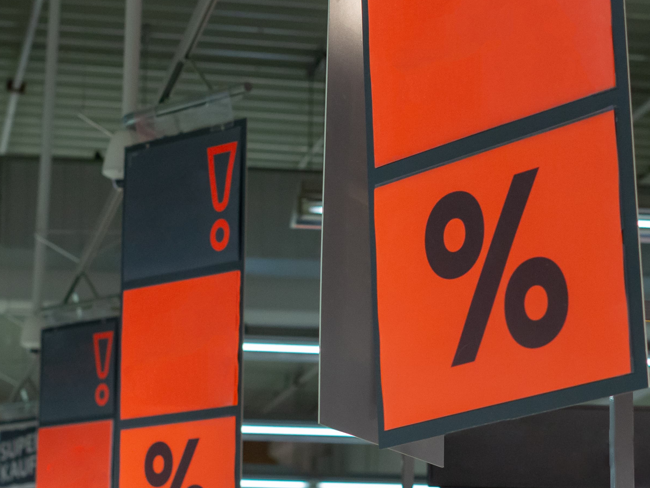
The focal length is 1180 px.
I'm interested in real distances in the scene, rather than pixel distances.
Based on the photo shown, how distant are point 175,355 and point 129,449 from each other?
1.59 feet

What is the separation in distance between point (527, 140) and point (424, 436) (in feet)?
1.77

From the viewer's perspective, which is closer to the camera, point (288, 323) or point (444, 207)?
point (444, 207)

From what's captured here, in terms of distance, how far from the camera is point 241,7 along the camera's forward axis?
38.8ft

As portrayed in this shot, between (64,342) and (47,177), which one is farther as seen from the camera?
(47,177)

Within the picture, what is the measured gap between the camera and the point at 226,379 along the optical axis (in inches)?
198

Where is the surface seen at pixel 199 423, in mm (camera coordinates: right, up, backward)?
(-540, -774, -5037)

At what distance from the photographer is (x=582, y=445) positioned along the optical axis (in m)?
6.61

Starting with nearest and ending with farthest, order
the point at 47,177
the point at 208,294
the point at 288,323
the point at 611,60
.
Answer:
1. the point at 611,60
2. the point at 208,294
3. the point at 47,177
4. the point at 288,323

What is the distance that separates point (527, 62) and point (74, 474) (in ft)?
20.9

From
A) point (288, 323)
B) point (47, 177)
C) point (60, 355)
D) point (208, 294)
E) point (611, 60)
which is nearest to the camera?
point (611, 60)

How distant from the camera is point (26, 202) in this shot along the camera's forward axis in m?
13.3

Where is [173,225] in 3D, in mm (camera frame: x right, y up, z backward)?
(-716, 90, -5527)

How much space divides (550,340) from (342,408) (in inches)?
20.5

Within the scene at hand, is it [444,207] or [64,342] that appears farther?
[64,342]

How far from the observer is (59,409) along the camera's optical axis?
798 cm

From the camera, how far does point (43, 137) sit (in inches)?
445

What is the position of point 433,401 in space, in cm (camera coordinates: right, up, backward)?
(19, -27, -205)

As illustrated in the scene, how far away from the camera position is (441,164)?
6.94 ft

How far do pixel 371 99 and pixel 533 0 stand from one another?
0.37m

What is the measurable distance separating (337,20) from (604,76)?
813 mm

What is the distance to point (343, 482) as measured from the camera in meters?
13.4

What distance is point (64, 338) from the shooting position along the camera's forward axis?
8.17 m
